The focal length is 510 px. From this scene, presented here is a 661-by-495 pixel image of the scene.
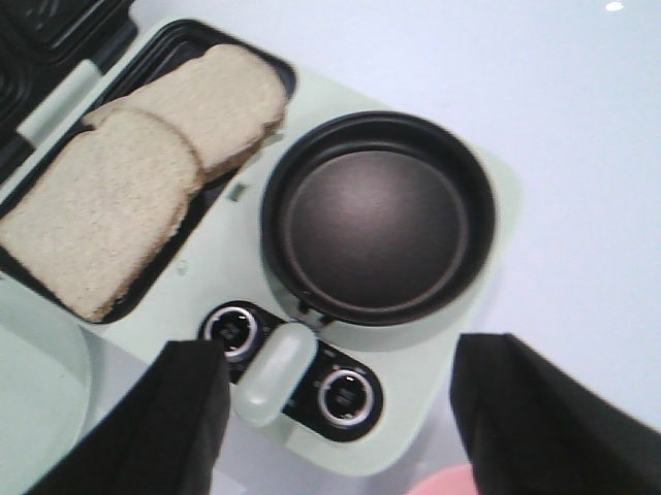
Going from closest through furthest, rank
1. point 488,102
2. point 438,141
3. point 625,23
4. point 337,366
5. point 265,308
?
point 337,366 < point 265,308 < point 438,141 < point 488,102 < point 625,23

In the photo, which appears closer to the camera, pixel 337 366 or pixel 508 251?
pixel 337 366

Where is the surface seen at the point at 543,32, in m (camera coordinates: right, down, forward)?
(0.214, -0.202, 0.509)

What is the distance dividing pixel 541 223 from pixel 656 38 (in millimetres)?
247

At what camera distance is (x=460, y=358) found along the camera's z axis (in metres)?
0.091

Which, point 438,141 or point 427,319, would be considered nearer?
point 427,319

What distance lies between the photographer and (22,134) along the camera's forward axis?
1.259 feet

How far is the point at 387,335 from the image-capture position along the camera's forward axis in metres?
0.334

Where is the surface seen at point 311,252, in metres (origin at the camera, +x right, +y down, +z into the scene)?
(-0.012, 0.012, 0.358)

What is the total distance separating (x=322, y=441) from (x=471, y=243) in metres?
0.163

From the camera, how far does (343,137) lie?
0.379 meters

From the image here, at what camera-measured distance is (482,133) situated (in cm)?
46.4

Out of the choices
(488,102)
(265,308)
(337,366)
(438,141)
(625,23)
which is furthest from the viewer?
(625,23)

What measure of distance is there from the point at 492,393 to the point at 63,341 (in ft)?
1.267

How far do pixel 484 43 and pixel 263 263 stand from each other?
0.324m

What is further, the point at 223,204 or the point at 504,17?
the point at 504,17

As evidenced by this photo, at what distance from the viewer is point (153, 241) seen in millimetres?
339

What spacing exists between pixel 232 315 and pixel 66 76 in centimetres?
23.9

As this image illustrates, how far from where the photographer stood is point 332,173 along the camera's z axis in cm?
38.4

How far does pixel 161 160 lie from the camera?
353 millimetres

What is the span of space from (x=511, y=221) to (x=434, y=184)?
6.1 cm

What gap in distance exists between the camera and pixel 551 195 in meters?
0.441

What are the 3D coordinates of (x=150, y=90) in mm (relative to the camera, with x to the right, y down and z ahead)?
(-137, -113, 396)
